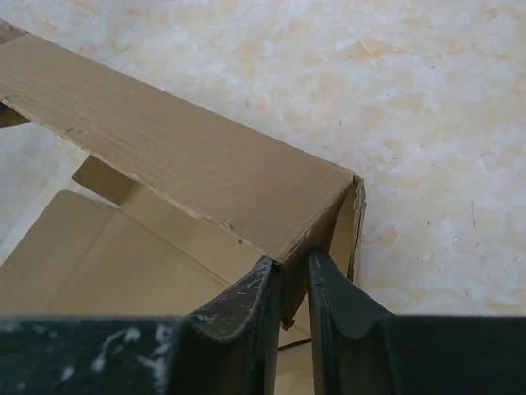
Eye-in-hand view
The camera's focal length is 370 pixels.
(1) Quick check: fingertips to the box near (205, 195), along the approach axis, how far in mm?
Solution: Approx. 17 mm.
(2) Horizontal alignment with the box requires moving which way, left or right?
Solution: Left, judging by the image.
